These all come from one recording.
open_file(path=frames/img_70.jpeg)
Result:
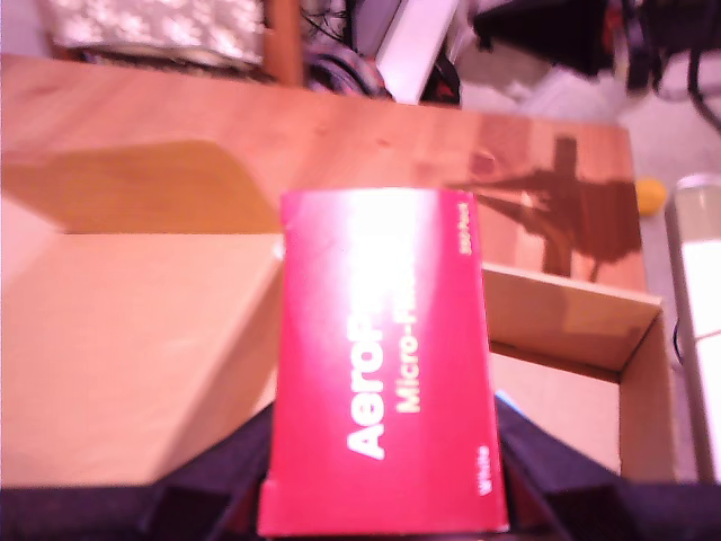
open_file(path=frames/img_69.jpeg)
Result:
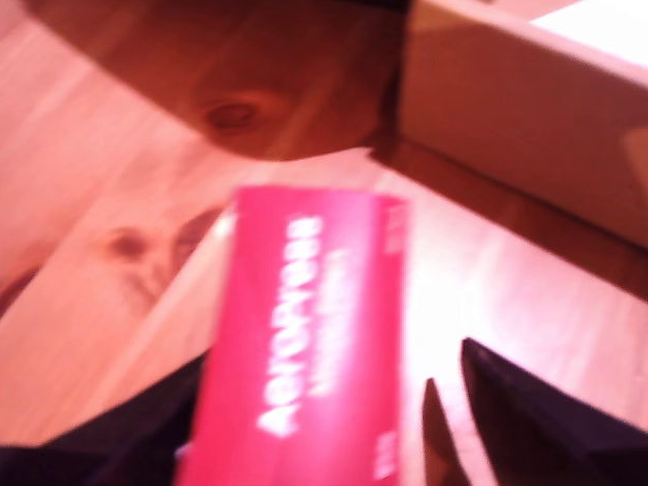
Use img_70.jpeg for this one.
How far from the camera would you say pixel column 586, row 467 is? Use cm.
Approx. 8 centimeters.
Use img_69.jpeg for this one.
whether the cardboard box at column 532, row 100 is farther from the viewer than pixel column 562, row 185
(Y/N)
N.
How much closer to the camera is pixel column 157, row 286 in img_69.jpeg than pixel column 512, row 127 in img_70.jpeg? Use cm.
30 centimeters.
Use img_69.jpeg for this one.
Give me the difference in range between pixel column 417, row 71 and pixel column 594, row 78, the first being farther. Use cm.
Approx. 3 centimeters.
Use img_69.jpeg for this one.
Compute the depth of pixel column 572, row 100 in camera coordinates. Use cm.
Approx. 13 centimeters.
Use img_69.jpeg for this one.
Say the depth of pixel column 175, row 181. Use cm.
Approx. 19 centimeters.
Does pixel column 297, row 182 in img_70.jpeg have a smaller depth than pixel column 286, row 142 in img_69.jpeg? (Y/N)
N.
